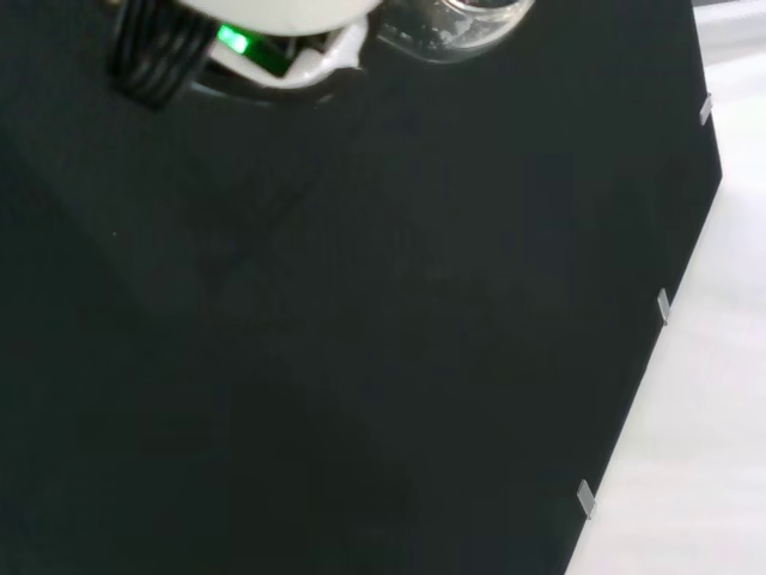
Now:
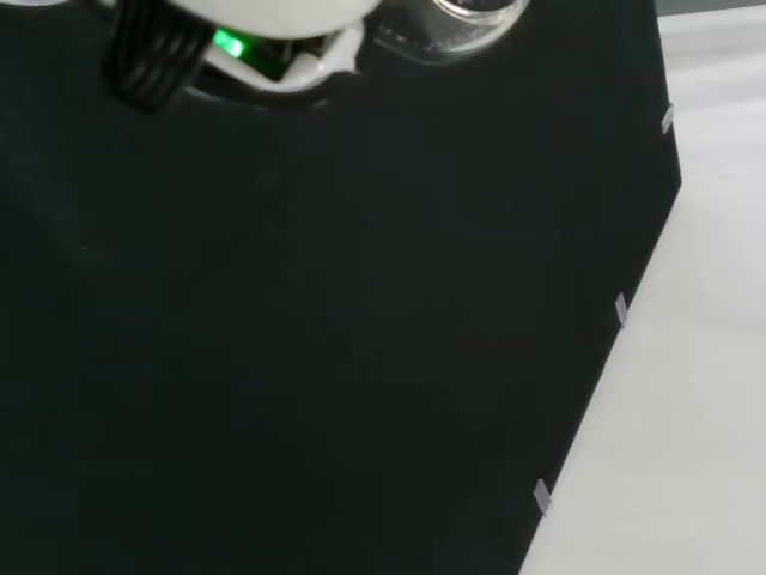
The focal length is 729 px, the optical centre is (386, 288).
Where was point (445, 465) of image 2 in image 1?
[481, 465]
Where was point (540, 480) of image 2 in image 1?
[583, 482]
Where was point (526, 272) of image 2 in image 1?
[559, 267]
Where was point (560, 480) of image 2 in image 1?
[605, 482]
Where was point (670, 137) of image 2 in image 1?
[709, 128]
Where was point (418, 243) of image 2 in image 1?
[444, 238]
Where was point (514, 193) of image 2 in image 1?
[544, 187]
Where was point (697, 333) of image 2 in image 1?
[744, 328]
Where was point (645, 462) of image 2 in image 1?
[693, 462]
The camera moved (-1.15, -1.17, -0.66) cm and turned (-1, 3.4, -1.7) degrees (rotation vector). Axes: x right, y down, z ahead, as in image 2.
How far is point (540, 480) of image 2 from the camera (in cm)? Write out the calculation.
Match in image 1: (583, 482)
Lens distortion: small
Without the rotation = (583, 482) rotated by (1, -3.4, 1.7) degrees = (531, 471)
Shift in x = 531 − 540 = -9 px, too small to triangulate
Depth by eye ≈ 74.2 cm
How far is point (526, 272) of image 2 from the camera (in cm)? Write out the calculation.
Match in image 1: (559, 267)
Lens distortion: small
Without the rotation = (559, 267) rotated by (1, -3.4, 1.7) degrees = (515, 259)
Shift in y = 259 − 272 = -13 px
Pixels from centre = 259 − 288 = -29 px
Depth = (focal length × move down − pixels from centre × move ahead) / shift = (729 × (-1.17) − (-29) × (-0.66)) / (-13) = (-852.93 − 19.14) / (-13) = -872.07 / (-13) = 67.1 cm
